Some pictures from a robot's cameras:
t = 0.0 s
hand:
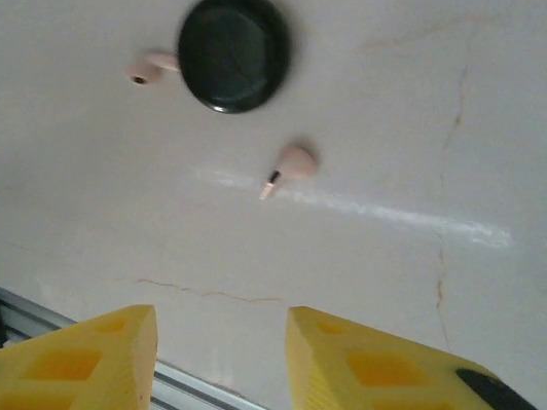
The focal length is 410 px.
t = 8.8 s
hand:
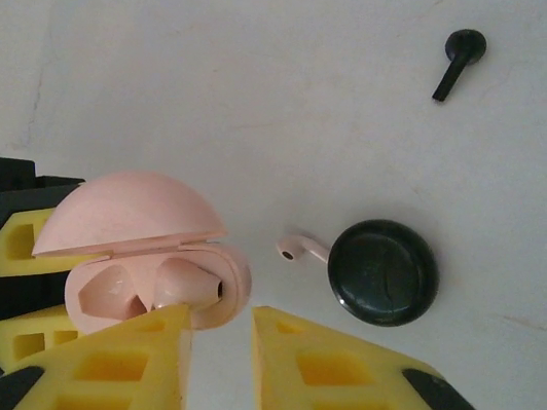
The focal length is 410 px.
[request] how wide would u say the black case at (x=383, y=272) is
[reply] 48 mm.
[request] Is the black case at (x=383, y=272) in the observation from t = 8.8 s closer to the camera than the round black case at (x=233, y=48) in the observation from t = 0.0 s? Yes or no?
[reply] No.
